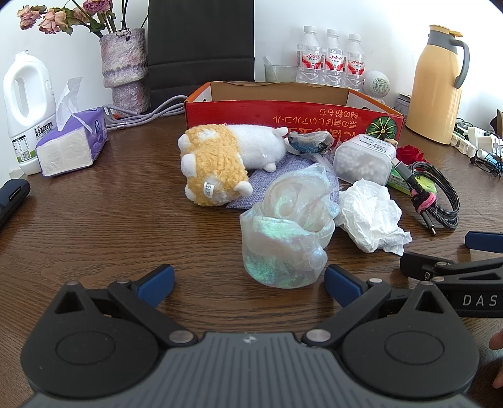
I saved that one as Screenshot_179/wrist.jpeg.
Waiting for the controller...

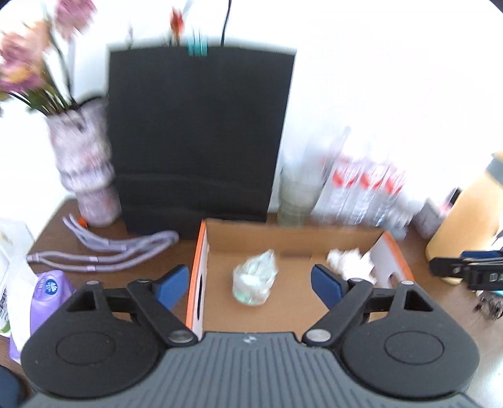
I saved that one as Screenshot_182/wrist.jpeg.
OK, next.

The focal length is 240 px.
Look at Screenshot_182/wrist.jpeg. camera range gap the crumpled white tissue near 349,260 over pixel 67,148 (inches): 3.6
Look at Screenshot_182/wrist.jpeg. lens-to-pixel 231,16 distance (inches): 10.9
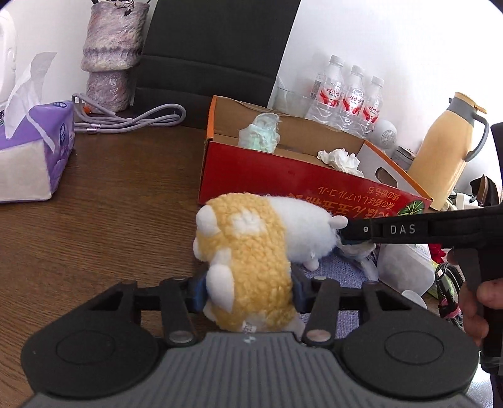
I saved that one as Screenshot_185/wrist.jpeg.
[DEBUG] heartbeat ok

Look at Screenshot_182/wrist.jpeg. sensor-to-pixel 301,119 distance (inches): 15.6
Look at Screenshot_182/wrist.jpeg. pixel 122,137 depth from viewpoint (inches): 11.6
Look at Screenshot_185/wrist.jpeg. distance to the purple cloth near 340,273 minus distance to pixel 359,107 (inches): -11.2
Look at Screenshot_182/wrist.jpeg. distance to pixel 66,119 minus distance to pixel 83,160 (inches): -2.2
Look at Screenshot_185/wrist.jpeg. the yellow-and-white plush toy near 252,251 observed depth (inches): 5.0
